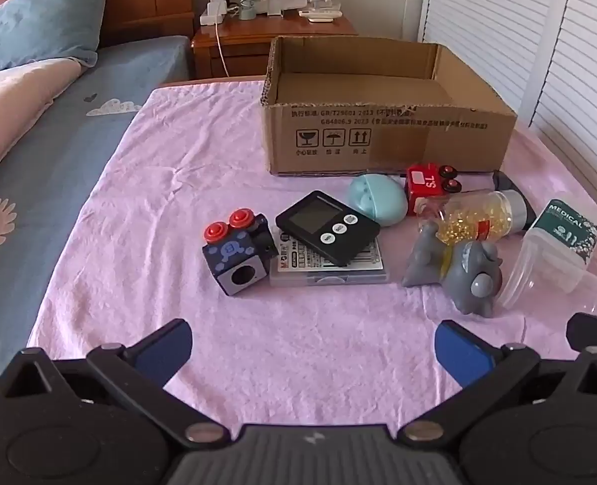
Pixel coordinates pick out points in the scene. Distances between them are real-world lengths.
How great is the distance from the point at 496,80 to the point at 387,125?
738 mm

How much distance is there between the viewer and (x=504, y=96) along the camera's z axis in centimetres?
79.6

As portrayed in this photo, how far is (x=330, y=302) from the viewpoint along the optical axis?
259 millimetres

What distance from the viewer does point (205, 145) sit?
397 mm

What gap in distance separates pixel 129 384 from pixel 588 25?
0.774 m

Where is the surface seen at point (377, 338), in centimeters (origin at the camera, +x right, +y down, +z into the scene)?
(5.2, 6.4, 23.7)

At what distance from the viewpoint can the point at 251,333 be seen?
242 millimetres

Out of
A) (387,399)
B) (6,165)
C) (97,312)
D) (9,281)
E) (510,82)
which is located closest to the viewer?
(387,399)

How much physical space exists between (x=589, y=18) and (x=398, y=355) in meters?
0.674

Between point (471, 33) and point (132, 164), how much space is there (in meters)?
1.004

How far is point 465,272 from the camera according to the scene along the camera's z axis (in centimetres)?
23.0

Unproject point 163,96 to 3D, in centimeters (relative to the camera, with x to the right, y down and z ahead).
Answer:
(-20.3, -21.5, 49.9)

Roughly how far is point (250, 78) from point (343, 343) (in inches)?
17.43

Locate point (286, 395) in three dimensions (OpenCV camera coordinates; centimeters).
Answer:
(-0.8, 9.2, 21.1)

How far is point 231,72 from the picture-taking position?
0.967 metres

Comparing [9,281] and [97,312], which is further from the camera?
[9,281]

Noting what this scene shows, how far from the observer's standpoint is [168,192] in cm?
34.0

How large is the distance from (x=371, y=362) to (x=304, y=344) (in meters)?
0.045

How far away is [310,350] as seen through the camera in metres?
0.233

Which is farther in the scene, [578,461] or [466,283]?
[466,283]

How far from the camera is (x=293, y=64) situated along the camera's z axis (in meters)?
0.498

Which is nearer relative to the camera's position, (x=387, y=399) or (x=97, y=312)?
(x=387, y=399)

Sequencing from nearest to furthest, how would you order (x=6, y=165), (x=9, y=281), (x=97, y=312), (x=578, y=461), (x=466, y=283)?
1. (x=578, y=461)
2. (x=466, y=283)
3. (x=97, y=312)
4. (x=9, y=281)
5. (x=6, y=165)
